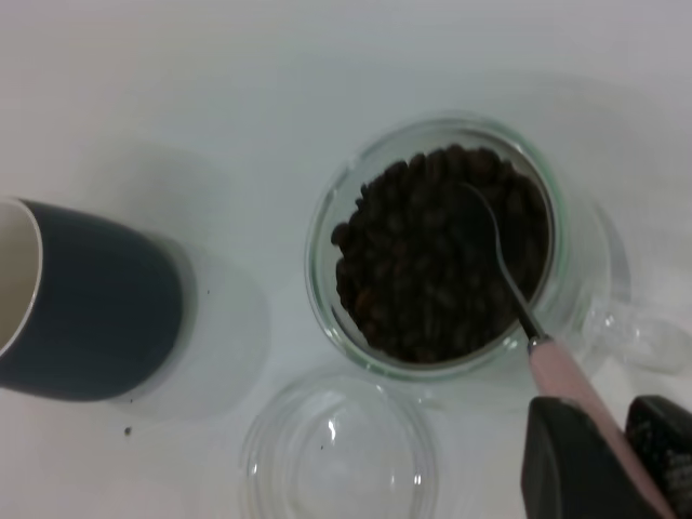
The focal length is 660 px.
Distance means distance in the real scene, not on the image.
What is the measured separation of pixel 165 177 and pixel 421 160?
19.5 cm

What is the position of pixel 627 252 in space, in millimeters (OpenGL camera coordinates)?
(109, 5, -251)

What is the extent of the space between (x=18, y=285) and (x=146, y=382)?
0.258 ft

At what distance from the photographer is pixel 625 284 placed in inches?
9.79

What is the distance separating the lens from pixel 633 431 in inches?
4.85

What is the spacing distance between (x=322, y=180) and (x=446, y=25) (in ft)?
0.304

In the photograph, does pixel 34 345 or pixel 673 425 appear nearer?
pixel 673 425

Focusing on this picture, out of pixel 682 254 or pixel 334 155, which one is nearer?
pixel 682 254

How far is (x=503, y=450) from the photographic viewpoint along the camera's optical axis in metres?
0.255

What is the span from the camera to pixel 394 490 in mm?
272

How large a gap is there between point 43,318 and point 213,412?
0.092 m

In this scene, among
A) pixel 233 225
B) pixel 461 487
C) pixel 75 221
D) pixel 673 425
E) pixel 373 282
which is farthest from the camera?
pixel 233 225

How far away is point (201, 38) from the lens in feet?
1.270

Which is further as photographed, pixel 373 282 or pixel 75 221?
pixel 75 221

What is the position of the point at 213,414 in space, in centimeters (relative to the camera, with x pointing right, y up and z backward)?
(-6.2, -7.3, -32.2)

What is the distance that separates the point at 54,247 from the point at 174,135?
12.1cm

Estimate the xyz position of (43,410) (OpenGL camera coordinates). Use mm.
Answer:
(-168, -82, -377)

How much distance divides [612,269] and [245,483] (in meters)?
0.185

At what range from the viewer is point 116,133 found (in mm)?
402

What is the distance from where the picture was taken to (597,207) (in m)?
0.260

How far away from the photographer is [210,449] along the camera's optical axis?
0.318 m

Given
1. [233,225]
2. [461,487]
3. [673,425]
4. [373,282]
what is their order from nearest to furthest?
1. [673,425]
2. [373,282]
3. [461,487]
4. [233,225]

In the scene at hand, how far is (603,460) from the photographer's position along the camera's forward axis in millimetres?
100
